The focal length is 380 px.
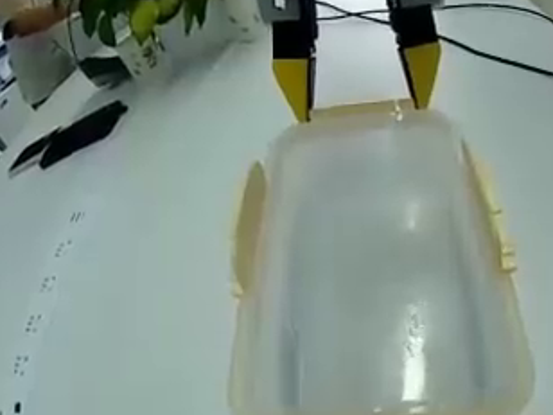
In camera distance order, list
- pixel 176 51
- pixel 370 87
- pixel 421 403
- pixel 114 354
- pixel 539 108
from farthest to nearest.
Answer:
pixel 176 51 > pixel 370 87 > pixel 539 108 > pixel 114 354 > pixel 421 403

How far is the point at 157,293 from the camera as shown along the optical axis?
0.879 feet

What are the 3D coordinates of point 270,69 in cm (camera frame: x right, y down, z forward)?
(-1.6, -17.7, 46.9)

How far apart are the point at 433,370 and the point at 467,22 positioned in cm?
49.5

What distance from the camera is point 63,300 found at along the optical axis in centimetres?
30.6

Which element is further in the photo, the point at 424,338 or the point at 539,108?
the point at 539,108

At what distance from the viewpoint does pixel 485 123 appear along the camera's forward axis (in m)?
0.29

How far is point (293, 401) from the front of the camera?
172 millimetres

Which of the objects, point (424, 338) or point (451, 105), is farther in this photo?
point (451, 105)

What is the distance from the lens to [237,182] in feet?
1.05

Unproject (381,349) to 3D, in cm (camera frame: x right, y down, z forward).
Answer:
(5.1, 7.1, 17.6)

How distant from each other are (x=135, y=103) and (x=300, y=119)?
0.42 meters

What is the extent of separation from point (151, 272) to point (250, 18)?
0.44 metres

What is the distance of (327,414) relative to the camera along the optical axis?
16.3 cm

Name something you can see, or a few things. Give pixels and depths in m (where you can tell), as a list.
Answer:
- clear plastic food container [379, 282]
- white desk [101, 372]: 0.239 m

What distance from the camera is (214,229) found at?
11.46 inches

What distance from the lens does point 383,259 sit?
0.21m

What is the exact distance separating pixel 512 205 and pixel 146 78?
603 millimetres
